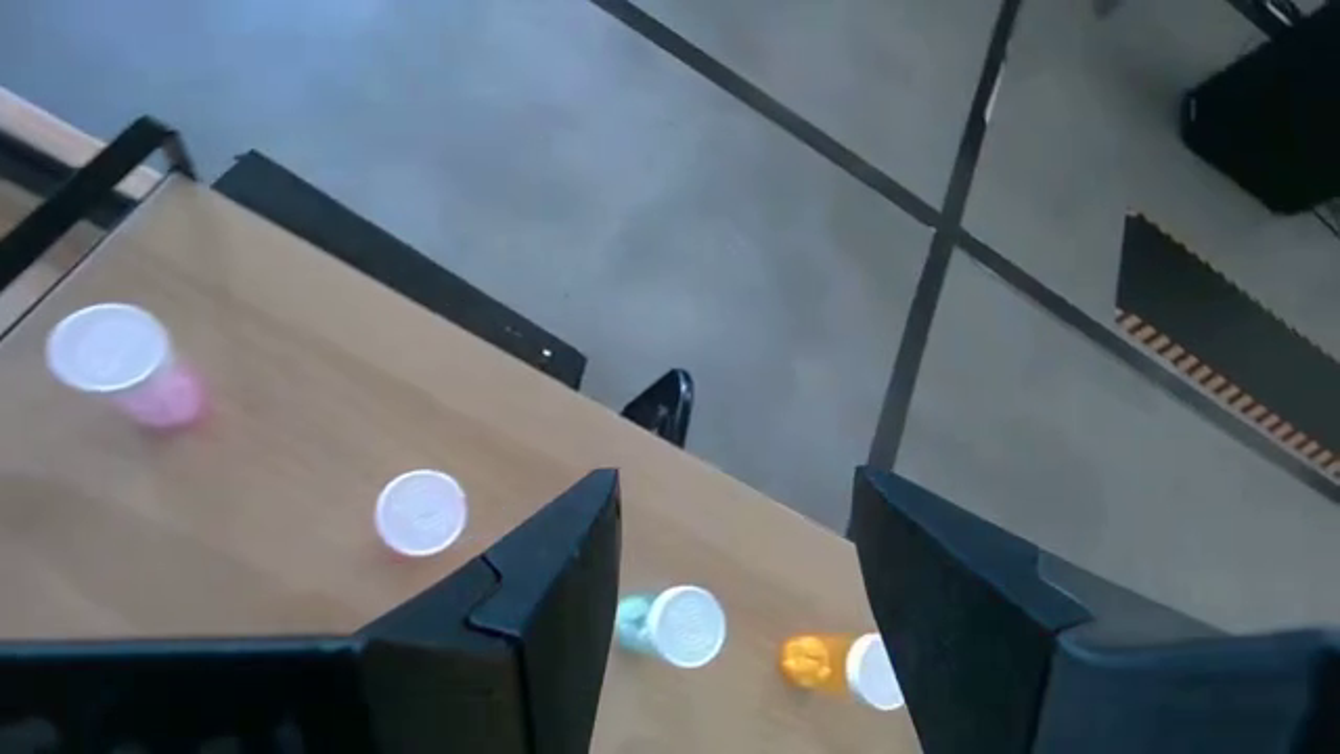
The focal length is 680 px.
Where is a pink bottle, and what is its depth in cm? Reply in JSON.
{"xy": [109, 344], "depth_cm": 19.1}
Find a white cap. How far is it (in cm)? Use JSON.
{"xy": [421, 501], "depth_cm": 21.0}
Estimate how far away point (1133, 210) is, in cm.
238.8
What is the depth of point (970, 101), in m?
2.203
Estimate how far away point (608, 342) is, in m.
1.409
